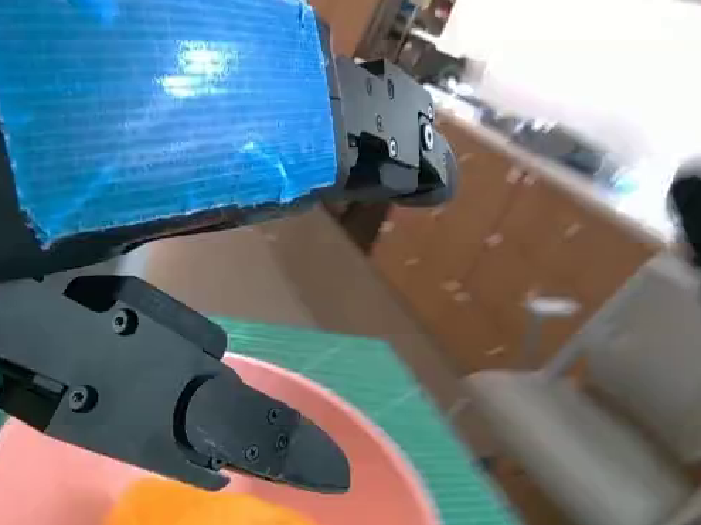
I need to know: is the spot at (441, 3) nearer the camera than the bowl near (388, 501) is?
no
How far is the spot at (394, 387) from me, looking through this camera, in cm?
54.8 centimeters
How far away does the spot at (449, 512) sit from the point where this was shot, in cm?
41.2 centimeters
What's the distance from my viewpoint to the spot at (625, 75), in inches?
78.8 inches
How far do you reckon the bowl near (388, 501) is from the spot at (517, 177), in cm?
183.7 centimeters
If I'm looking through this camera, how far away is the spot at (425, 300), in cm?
223.9 centimeters
